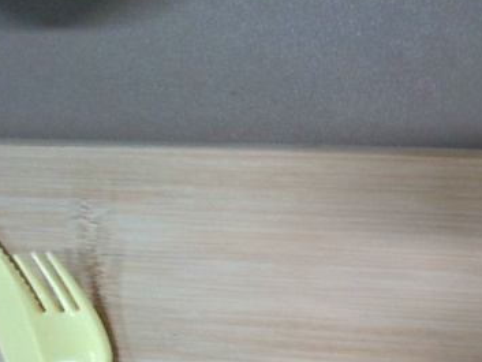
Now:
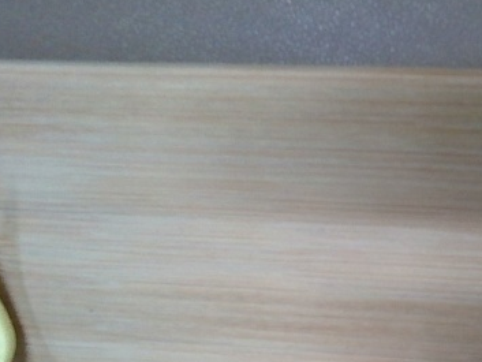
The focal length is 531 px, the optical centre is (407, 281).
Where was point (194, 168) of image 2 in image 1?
[263, 224]
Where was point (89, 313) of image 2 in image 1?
[172, 337]
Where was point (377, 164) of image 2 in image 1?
[405, 222]
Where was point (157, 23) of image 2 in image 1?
[237, 114]
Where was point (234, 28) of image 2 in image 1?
[295, 117]
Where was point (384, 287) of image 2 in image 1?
[409, 317]
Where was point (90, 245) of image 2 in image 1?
[178, 283]
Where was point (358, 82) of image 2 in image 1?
[392, 162]
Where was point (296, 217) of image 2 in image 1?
[342, 262]
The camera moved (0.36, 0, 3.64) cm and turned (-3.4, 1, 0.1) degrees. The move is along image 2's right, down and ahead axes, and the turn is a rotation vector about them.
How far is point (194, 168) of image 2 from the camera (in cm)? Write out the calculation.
Match in image 1: (263, 224)
Lens distortion: small
With the camera's turn undone = (263, 224) rotated by (3.4, -1, -0.1) degrees = (252, 192)
Disparity in x = 252 − 194 = 58 px
Pixels from centre = 252 − 407 = -155 px
Depth = (focal length × move right − pixels from centre × move ahead) ÷ disparity = (531 × 0.36 − (-155) × 3.64) ÷ 58 = (191.16 − (-564.2)) ÷ 58 = 755.36 ÷ 58 = 13.0 cm
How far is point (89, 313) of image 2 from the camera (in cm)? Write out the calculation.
Match in image 1: (172, 337)
Lens distortion: small
With the camera's turn undone = (172, 337) rotated by (3.4, -1, -0.1) degrees = (162, 306)
Disparity in x = 162 − 89 = 73 px
Pixels from centre = 162 − 407 = -245 px
Depth = (focal length × move right − pixels from centre × move ahead) ÷ disparity = (531 × 0.36 − (-245) × 3.64) ÷ 73 = (191.16 − (-891.8)) ÷ 73 = 1082.96 ÷ 73 = 14.8 cm
